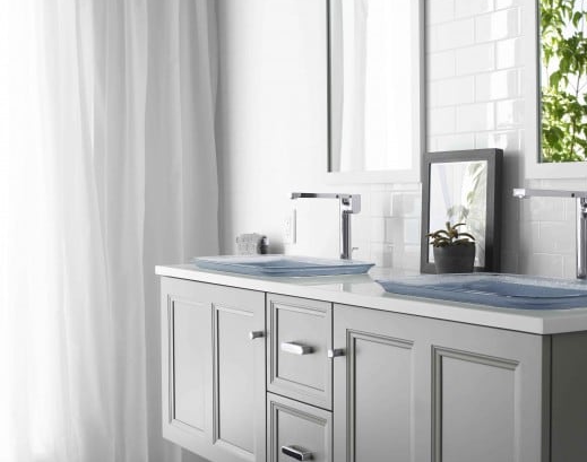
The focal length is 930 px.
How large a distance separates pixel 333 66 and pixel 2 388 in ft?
5.76

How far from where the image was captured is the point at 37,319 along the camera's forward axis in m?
3.61

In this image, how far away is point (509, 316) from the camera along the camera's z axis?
6.08 ft

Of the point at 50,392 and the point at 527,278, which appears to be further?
the point at 50,392

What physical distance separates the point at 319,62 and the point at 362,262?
854 mm

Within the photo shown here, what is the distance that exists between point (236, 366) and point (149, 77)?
156cm

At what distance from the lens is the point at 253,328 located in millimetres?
2731

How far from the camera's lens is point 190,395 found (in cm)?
309

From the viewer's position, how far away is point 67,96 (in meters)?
3.66

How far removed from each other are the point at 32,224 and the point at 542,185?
2.00m

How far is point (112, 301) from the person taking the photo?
377cm

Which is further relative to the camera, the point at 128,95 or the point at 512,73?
the point at 128,95

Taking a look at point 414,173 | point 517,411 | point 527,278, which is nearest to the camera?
point 517,411

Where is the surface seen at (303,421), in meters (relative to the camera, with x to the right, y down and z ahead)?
(0.03, 0.52, 2.53)

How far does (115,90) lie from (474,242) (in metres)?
1.81

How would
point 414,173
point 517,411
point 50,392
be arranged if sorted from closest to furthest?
point 517,411
point 414,173
point 50,392

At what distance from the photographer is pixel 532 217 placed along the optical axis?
258 centimetres

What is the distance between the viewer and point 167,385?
127 inches

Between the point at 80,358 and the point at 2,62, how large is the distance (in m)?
1.21

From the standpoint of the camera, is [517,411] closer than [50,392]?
Yes

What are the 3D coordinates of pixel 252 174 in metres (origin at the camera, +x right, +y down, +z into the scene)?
(-0.17, -0.23, 3.86)

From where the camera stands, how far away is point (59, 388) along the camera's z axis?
3.64m

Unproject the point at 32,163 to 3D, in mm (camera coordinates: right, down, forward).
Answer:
(-1033, -269, 3609)
